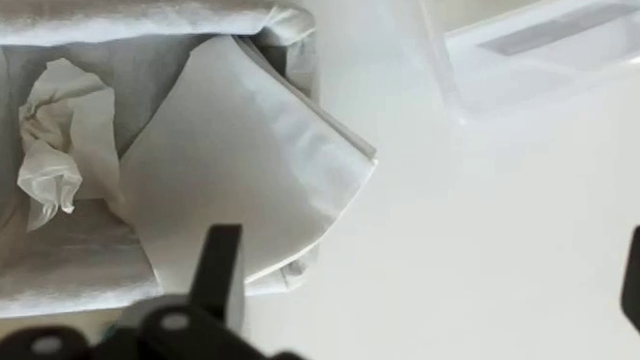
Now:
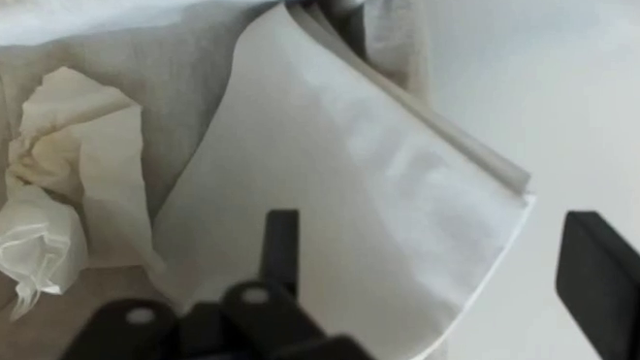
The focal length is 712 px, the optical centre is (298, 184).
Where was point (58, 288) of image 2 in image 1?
[71, 209]
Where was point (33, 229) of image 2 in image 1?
[56, 169]
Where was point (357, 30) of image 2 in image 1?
[278, 58]
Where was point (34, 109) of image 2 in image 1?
[41, 86]
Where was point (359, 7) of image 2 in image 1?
[283, 47]
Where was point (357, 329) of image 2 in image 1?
[273, 232]
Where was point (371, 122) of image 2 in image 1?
[289, 115]
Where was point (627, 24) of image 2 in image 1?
[417, 60]
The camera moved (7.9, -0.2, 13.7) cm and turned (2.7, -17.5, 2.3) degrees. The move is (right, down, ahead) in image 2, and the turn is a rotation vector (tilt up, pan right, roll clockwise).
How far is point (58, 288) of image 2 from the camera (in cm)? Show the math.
Same point in image 1: (71, 209)
Lens distortion: small
Corrected for the turn = (71, 209) rotated by (-2.7, 17.5, -2.3) degrees = (297, 245)
Parallax in x = 297 − 58 = 239 px
Pixels from centre = 297 − 298 = -1 px
Depth = (focal length × move right − pixels from centre × move ahead) / parallax = (712 × 7.9 − (-1) × 13.7) / 239 = (5624.8 − (-13.7)) / 239 = 5638.5 / 239 = 23.6 cm
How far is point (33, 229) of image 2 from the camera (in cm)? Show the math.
Same point in image 1: (56, 169)
Lens distortion: small
Corrected for the turn = (56, 169) rotated by (-2.7, 17.5, -2.3) degrees = (282, 208)
Parallax in x = 282 − 33 = 249 px
Pixels from centre = 282 − 298 = -16 px
Depth = (focal length × move right − pixels from centre × move ahead) / parallax = (712 × 7.9 − (-16) × 13.7) / 249 = (5624.8 − (-219.2)) / 249 = 5844 / 249 = 23.5 cm
